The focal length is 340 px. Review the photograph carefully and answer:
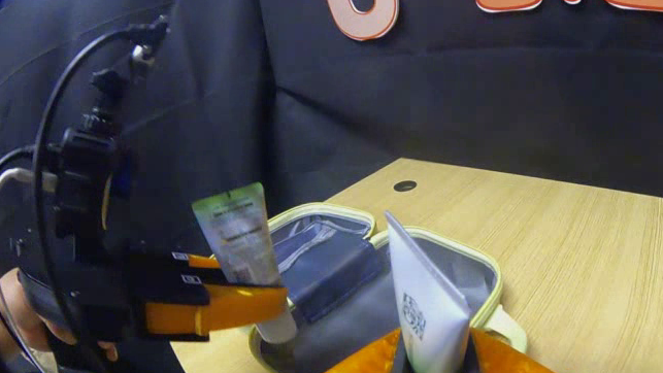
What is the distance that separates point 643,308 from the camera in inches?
9.70

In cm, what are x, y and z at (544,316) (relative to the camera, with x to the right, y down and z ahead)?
(24.5, 17.6, 31.6)

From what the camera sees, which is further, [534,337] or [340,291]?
[340,291]

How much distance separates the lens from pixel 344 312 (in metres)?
0.41

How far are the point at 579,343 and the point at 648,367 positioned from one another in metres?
0.09

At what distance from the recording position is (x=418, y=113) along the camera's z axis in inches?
29.33

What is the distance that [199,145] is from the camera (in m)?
1.06

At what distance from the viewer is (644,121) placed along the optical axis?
35.4 cm

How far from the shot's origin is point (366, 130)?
924 mm

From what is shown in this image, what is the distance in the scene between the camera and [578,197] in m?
0.49

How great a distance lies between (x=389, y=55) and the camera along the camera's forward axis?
0.69 metres

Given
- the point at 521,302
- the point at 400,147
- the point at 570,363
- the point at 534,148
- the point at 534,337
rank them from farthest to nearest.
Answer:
1. the point at 400,147
2. the point at 534,148
3. the point at 521,302
4. the point at 534,337
5. the point at 570,363

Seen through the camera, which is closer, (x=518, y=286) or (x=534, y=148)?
(x=518, y=286)

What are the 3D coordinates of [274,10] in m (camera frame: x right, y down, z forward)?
(-0.202, -0.578, 0.875)

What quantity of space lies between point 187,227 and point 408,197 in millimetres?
952

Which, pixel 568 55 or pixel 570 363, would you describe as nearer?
pixel 570 363

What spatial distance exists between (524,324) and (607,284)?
133mm

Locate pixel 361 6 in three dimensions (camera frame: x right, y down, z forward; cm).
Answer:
(3.7, -45.3, 66.2)

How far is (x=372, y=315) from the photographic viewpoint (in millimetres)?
391

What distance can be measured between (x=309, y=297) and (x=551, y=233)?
382 millimetres

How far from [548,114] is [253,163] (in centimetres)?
82.4

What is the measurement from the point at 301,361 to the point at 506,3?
0.66 metres

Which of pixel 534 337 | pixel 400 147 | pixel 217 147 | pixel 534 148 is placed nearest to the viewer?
pixel 534 337
